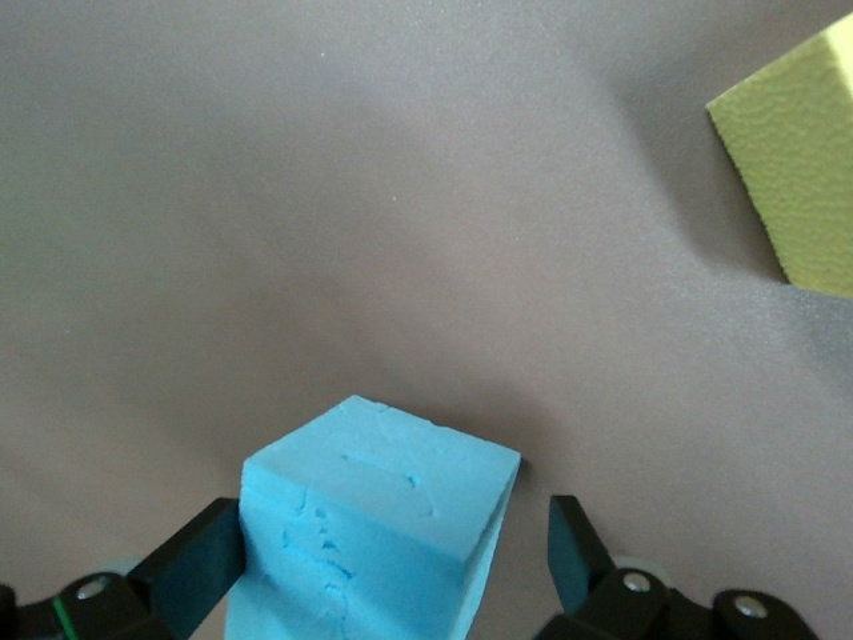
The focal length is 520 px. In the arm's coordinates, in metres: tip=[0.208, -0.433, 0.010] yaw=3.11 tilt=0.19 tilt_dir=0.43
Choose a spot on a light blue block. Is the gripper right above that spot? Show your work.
Light blue block: at (373, 534)
Where the gripper would land: (398, 521)
Offset right in the picture: about 0.003 m
Offset up in the picture: about 0.020 m, after correcting for the viewing angle (in raw pixels, the point is below the landing spot)
Picture right, in the arm's axes = (cos(yaw), sin(yaw)) = (cos(3.11), sin(3.11)) = (-1.000, 0.032)
Picture up, in the arm's axes = (-sin(yaw), cos(yaw)) = (-0.032, -1.000)
Move = offset right * picture right + offset up * picture up = 0.003 * (-1.000, 0.032) + 0.020 * (-0.032, -1.000) = (-0.004, -0.020) m
Target = tip + move = (0.208, -0.433) + (-0.004, -0.020) = (0.204, -0.453) m
Length of the move = sqrt((-0.004)^2 + (-0.020)^2) = 0.02040 m
Lined up (within 0.02 m)? 0.02040 >= 0.02, so no
